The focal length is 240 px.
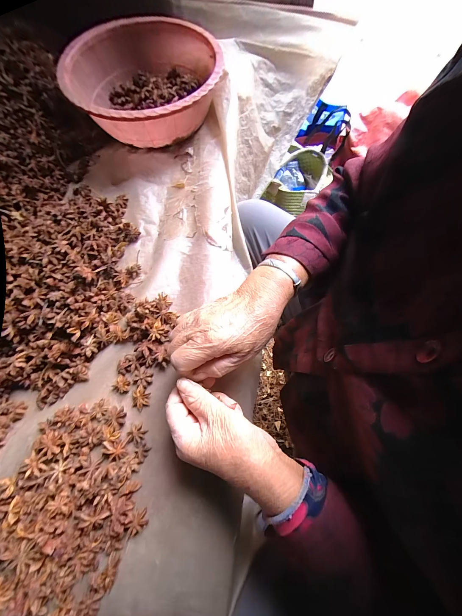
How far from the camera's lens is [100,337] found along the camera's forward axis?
32.7 centimetres

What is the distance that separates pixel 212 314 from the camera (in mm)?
243

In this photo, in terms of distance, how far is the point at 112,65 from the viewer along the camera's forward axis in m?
0.46

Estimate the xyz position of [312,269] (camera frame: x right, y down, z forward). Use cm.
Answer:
(9.3, -4.4, 26.8)

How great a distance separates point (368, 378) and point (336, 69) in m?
0.73

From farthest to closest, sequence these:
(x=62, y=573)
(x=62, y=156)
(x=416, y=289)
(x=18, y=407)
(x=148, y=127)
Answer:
(x=62, y=156) → (x=148, y=127) → (x=18, y=407) → (x=62, y=573) → (x=416, y=289)

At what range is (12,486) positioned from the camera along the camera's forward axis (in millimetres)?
282

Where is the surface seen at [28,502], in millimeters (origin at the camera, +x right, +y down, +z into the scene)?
(-239, 229, 277)

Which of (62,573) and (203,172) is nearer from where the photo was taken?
(62,573)

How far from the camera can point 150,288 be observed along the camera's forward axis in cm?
36.1

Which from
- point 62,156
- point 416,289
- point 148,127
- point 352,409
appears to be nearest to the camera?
point 416,289

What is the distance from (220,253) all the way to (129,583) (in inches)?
15.90

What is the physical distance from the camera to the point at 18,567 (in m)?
0.25

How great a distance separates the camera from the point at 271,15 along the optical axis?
48.4 cm

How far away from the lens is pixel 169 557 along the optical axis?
0.25 m

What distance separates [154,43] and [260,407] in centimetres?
89.5

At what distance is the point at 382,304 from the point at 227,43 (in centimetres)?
59.0

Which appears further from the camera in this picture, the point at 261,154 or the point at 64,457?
the point at 261,154

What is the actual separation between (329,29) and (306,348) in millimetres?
784

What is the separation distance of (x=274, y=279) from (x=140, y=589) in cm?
35.3

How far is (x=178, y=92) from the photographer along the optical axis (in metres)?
0.46

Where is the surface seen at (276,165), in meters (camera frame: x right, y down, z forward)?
(0.120, -0.381, 0.629)

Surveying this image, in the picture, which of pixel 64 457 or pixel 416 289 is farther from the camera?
pixel 64 457
